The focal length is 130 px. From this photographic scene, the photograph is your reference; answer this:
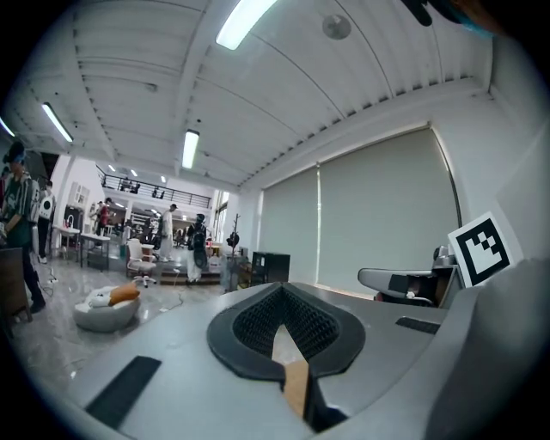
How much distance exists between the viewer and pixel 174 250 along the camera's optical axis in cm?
500.7

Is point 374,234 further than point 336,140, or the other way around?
point 336,140

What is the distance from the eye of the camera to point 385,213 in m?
1.216

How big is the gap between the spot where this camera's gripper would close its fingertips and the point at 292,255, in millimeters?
2223

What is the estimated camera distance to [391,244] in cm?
112.1

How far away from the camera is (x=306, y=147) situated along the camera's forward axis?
6.400 feet

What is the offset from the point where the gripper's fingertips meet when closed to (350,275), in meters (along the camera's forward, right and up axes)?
(1.306, 0.875, -0.652)

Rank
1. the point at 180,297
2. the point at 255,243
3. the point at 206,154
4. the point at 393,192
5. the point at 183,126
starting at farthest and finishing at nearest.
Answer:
the point at 255,243
the point at 206,154
the point at 180,297
the point at 183,126
the point at 393,192

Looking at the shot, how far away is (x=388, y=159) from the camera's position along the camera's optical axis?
121.8 centimetres

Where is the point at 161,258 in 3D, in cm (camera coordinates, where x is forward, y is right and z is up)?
(295.7, -344.0, -116.8)

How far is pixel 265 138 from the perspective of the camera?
198.2 cm

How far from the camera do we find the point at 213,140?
1.983m

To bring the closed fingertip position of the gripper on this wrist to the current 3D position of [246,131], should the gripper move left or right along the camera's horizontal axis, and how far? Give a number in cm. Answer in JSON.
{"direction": "left", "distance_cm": 52.7}

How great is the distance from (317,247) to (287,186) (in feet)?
4.571

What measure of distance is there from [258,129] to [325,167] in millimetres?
1217

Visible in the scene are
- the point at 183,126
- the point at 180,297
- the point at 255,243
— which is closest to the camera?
the point at 183,126

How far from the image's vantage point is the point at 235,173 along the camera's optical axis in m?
3.200

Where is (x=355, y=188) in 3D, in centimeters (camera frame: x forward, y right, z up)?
(153.7, 100.2, 39.1)

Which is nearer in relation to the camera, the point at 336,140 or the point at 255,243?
the point at 336,140

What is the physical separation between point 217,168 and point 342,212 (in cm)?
293.7

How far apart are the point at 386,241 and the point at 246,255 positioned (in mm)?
2814

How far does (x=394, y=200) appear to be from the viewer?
1.152 metres

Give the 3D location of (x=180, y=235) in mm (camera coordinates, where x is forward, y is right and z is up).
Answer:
(6181, -5404, -967)

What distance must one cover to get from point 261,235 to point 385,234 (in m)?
2.492

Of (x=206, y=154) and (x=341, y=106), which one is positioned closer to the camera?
(x=341, y=106)

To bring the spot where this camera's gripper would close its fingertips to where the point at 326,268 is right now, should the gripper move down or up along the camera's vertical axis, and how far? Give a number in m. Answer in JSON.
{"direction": "down", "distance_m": 0.647}

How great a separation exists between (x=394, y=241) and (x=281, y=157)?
2.298m
